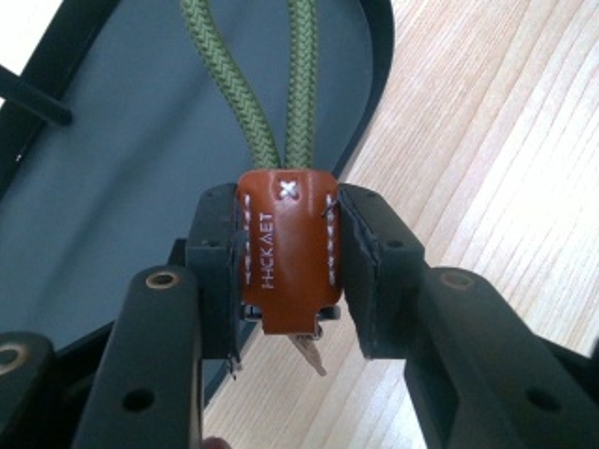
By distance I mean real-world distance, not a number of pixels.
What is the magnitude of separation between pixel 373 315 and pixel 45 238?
0.641 ft

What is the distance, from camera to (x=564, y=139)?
23.2cm

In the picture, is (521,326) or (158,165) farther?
(158,165)

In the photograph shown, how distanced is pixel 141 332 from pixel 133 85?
188 mm

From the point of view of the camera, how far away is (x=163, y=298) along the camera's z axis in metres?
0.070

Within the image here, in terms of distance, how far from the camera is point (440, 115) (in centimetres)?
22.6

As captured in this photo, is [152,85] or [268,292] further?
[152,85]

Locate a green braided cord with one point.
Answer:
(240, 85)

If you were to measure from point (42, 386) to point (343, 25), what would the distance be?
8.69 inches

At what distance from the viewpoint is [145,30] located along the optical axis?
8.36 inches

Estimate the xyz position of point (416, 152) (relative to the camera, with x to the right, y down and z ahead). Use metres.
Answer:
(0.062, -0.039, 0.225)

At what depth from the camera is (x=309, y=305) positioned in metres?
0.101

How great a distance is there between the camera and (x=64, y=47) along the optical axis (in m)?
0.195

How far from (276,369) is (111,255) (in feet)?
0.353

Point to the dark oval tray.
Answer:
[100,186]

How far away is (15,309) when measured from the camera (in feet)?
0.673

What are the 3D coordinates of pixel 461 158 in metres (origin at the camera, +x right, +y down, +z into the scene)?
(0.086, -0.036, 0.227)

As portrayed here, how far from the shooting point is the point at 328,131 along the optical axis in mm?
220

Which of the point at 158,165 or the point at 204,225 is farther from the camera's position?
the point at 158,165
